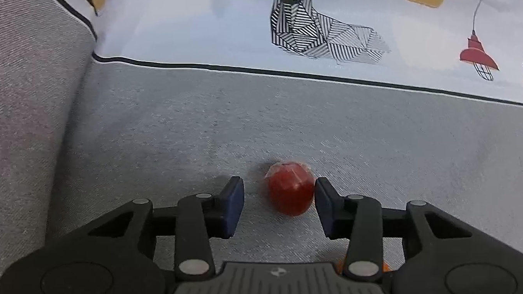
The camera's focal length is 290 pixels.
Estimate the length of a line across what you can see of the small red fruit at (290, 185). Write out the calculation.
Real size ~ 3.0 cm
Edges: (287, 161), (294, 216)
Apparent size = sqrt((294 - 287)**2 + (216 - 161)**2) = 55 px
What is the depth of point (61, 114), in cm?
15.3
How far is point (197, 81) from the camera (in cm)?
22.1
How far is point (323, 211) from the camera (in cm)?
11.8
